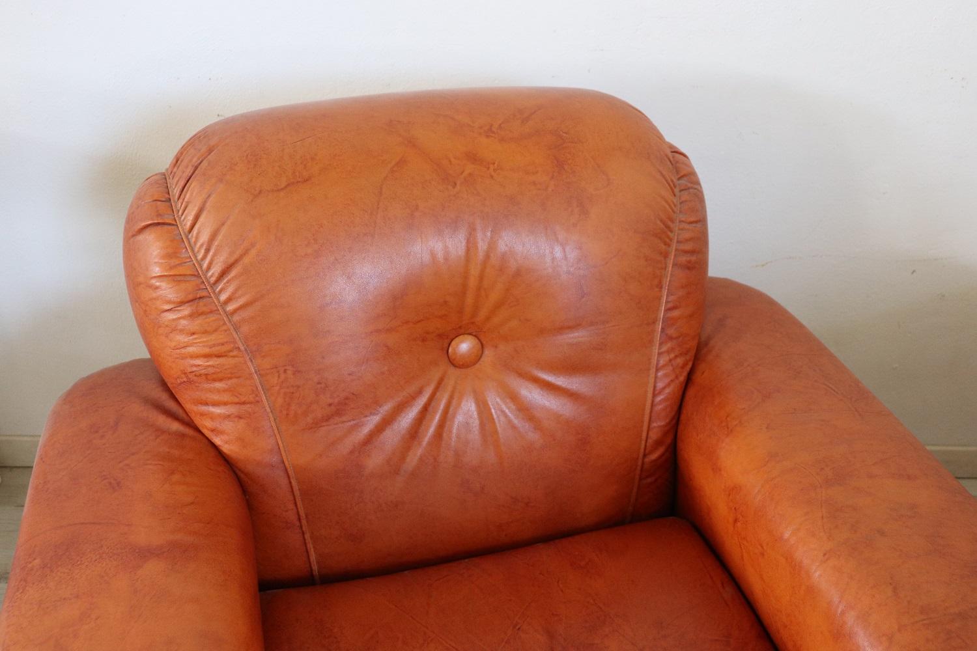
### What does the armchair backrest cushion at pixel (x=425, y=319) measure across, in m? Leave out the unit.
0.64

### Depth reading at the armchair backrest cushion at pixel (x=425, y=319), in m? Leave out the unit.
1.46

